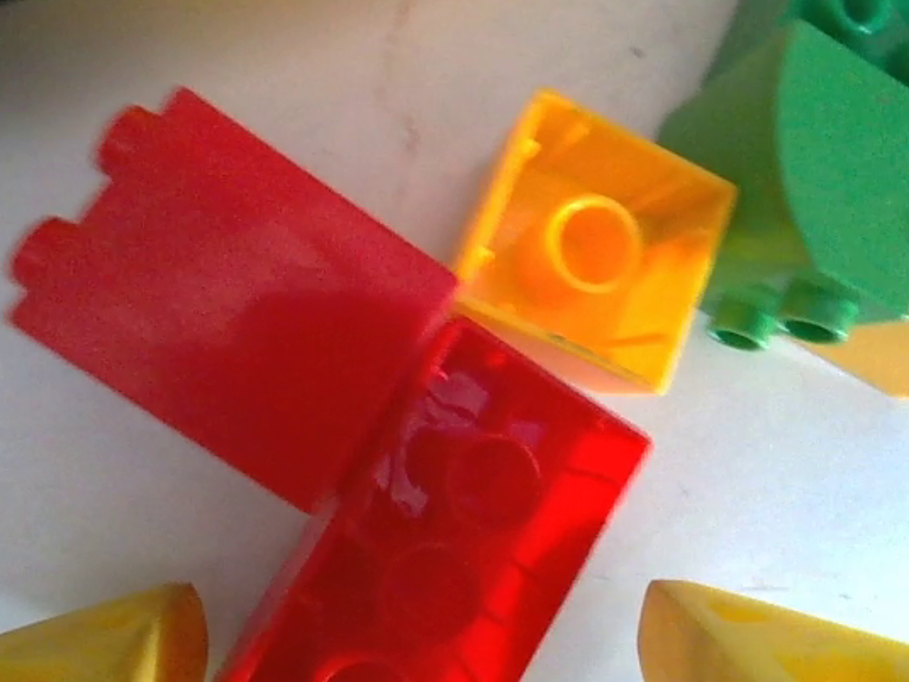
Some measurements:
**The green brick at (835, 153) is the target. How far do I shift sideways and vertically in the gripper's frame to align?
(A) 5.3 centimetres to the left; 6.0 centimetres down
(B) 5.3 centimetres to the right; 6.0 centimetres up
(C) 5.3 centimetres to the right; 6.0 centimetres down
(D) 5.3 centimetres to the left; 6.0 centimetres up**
B

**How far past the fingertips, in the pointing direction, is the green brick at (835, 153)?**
2.0 centimetres

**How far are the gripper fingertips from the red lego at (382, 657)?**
1.2 centimetres

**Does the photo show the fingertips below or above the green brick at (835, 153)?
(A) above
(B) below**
B

